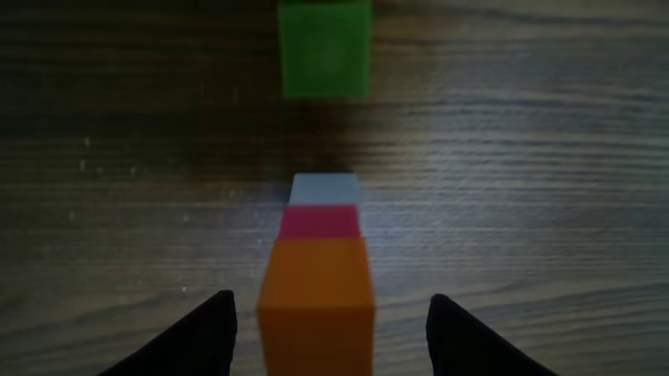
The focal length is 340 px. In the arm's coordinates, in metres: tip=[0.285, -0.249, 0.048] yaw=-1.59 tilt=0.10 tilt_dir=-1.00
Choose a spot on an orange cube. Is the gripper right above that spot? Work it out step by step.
Orange cube: at (317, 297)
Spot straight below the gripper: (327, 314)
Gap right in the picture ≈ -0.002 m
Gap up in the picture ≈ 0.019 m
Picture right, in the arm's axes = (cos(yaw), sin(yaw)) = (cos(-1.59), sin(-1.59)) = (-0.019, -1.000)
Picture up, in the arm's axes = (-sin(yaw), cos(yaw)) = (1.000, -0.019)
Move = gap right * picture right + gap up * picture up = -0.002 * (-0.019, -1.000) + 0.019 * (1.000, -0.019) = (0.019, 0.002) m
New position = tip + move = (0.285, -0.249) + (0.019, 0.002) = (0.304, -0.247) m
Distance to move = sqrt(0.019^2 + 0.002^2) = 0.019 m
Lined up (within 0.02 m)? 0.019 < 0.02, so yes
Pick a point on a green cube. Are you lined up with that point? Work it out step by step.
Green cube: at (326, 29)
Spot straight below the gripper: (327, 314)
Gap right in the picture ≈ 0.002 m
Gap up in the picture ≈ 0.075 m
Picture right, in the arm's axes = (cos(yaw), sin(yaw)) = (cos(-1.59), sin(-1.59)) = (-0.019, -1.000)
Picture up, in the arm's axes = (-sin(yaw), cos(yaw)) = (1.000, -0.019)
Move = gap right * picture right + gap up * picture up = 0.002 * (-0.019, -1.000) + 0.075 * (1.000, -0.019) = (0.075, -0.003) m
New position = tip + move = (0.285, -0.249) + (0.075, -0.003) = (0.360, -0.252) m
Distance to move = sqrt(0.075^2 + (-0.003)^2) = 0.075 m
Lined up (within 0.02 m)? 0.075 >= 0.02, so no
